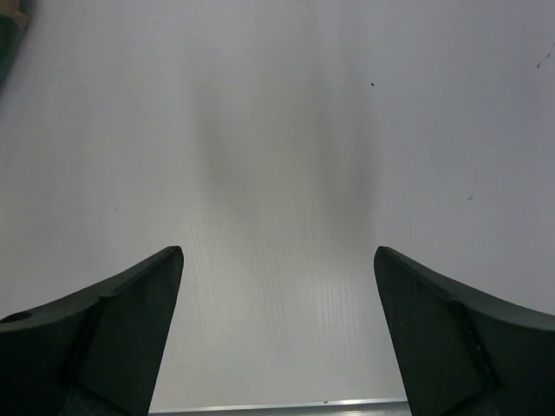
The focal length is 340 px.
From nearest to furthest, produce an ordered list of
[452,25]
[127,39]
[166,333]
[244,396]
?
1. [166,333]
2. [452,25]
3. [127,39]
4. [244,396]

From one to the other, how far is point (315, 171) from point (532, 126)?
18.9 centimetres

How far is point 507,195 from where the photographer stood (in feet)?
0.97

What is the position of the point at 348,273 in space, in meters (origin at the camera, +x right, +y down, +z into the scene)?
(0.062, 0.057, 0.315)

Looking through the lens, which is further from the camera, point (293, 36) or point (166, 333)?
point (293, 36)

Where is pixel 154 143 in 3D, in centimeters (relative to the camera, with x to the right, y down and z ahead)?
(-11.9, -6.4, 31.8)

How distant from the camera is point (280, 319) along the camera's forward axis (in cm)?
32.7

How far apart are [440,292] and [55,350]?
0.09 m

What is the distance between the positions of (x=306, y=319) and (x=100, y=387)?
257 millimetres

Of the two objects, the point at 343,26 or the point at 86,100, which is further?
the point at 86,100

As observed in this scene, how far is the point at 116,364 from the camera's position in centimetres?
9.2

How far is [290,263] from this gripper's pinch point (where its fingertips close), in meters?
0.17

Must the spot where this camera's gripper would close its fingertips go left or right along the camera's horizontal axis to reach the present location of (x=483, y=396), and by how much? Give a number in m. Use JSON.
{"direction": "right", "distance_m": 0.045}

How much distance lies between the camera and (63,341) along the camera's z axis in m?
0.07

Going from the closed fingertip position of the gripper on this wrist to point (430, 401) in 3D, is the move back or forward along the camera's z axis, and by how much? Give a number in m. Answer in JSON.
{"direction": "back", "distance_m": 0.053}

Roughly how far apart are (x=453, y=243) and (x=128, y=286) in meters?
0.28

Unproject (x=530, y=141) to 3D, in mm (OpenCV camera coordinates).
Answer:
(214, -60, 288)

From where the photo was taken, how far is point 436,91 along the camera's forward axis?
0.29m

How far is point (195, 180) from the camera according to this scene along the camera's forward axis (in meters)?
0.32

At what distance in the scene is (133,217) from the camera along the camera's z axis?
1.078 feet

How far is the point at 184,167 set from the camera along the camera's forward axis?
12.52 inches

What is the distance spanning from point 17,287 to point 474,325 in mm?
424

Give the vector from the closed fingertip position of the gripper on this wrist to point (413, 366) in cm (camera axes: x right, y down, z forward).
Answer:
(4.4, 3.0, -4.1)

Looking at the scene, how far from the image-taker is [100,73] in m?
0.32

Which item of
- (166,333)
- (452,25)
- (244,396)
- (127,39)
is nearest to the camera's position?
(166,333)

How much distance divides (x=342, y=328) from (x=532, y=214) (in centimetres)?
19.7

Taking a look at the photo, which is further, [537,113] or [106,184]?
[106,184]
